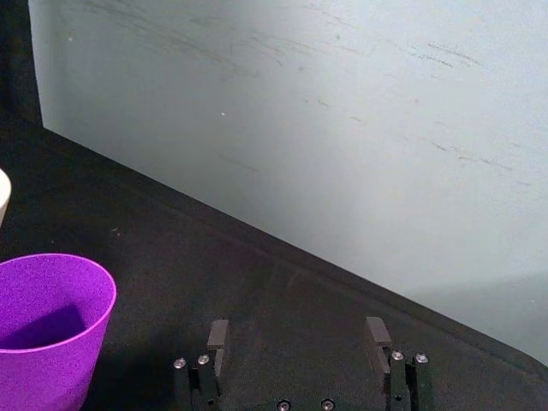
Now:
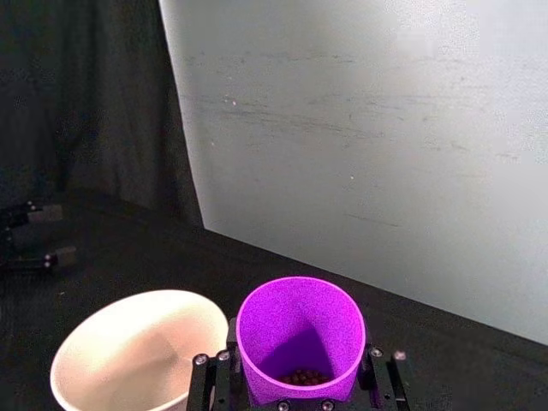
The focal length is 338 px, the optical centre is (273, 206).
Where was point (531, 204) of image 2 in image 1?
[367, 167]
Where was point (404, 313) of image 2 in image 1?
[236, 234]
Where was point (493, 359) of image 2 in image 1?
[302, 276]
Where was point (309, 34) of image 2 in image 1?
out of view
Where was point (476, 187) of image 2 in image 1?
[329, 144]
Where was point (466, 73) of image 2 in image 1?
[342, 32]
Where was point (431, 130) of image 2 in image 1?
[303, 81]
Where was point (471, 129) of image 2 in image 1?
[336, 88]
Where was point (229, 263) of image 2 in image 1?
[55, 162]
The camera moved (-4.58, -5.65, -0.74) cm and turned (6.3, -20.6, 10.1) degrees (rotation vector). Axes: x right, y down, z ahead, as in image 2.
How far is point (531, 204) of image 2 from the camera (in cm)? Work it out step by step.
Same point in image 1: (367, 167)
Lens distortion: small
With the camera's turn undone = (367, 167) rotated by (-6.3, 20.6, -10.1) degrees = (510, 170)
Parallax in y = 170 − 204 = -34 px
Pixels from centre = 170 − 206 = -36 px
Depth = (focal length × move down − pixels from centre × move ahead) ÷ parallax = (338 × (-5.65) − (-36) × (-0.74)) ÷ (-34) = (-1909.7 − 26.64) ÷ (-34) = -1936.34 ÷ (-34) = 57.0 cm
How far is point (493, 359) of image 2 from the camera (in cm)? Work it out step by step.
Same point in image 1: (302, 276)
Lens distortion: small
With the camera's turn undone = (302, 276) rotated by (-6.3, 20.6, -10.1) degrees = (455, 307)
Parallax in y = 307 − 359 = -52 px
Pixels from centre = 307 − 206 = 101 px
Depth = (focal length × move down − pixels from centre × move ahead) ÷ parallax = (338 × (-5.65) − 101 × (-0.74)) ÷ (-52) = (-1909.7 − (-74.74)) ÷ (-52) = -1834.96 ÷ (-52) = 35.3 cm
